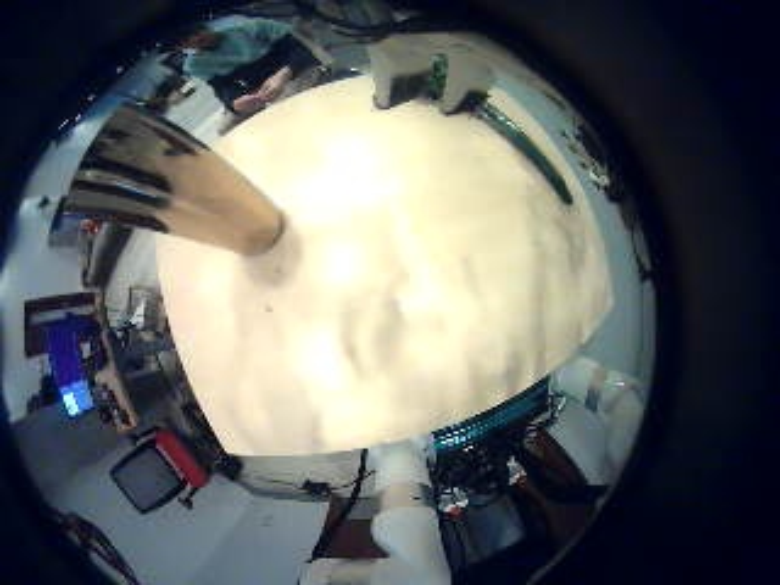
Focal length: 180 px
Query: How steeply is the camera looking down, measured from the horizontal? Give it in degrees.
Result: 82
